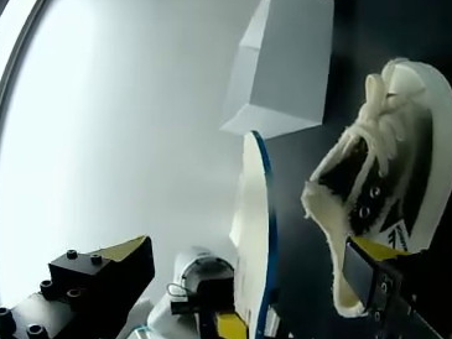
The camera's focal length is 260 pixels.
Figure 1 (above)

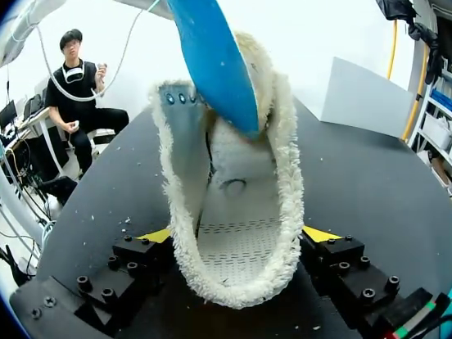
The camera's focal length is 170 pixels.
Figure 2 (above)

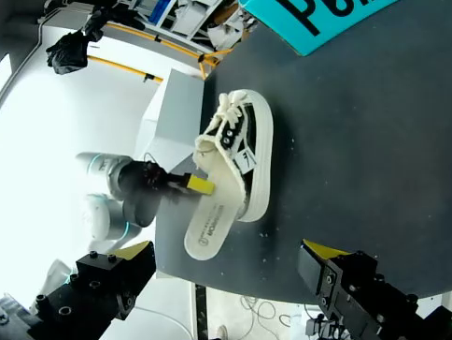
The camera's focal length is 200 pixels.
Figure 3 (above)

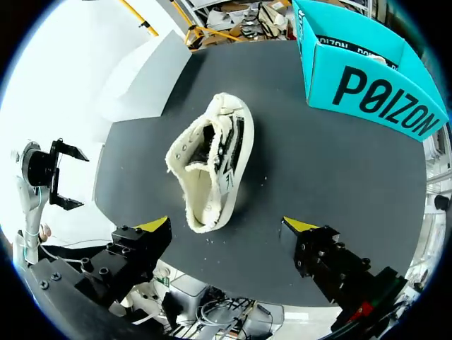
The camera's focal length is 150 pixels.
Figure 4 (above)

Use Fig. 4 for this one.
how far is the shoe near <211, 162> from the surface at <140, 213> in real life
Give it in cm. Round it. About 30 cm
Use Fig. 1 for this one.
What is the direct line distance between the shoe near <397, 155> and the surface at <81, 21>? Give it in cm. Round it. About 211 cm
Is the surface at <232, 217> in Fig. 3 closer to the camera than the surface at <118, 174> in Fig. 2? No
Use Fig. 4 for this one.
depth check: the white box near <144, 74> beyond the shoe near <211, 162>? Yes
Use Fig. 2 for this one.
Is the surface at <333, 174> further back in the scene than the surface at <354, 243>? Yes
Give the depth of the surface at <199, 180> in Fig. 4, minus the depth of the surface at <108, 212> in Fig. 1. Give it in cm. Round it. -133 cm
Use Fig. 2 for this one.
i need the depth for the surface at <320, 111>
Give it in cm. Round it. About 30 cm
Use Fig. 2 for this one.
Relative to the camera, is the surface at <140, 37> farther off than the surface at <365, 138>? Yes
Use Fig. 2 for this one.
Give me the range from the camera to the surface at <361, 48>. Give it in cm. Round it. About 94 cm
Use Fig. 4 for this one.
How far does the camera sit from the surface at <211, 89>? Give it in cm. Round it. About 35 cm
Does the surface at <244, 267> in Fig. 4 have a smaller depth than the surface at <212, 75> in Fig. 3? Yes
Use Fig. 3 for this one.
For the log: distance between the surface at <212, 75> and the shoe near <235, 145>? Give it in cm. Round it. About 46 cm
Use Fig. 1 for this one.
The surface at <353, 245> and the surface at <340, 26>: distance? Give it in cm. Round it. About 47 cm
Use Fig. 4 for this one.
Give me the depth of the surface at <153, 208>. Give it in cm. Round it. About 34 cm
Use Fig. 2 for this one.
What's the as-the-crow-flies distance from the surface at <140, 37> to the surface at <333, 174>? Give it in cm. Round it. About 179 cm
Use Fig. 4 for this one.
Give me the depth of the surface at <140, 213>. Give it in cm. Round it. About 35 cm
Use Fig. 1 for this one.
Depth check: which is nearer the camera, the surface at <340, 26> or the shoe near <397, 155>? The shoe near <397, 155>
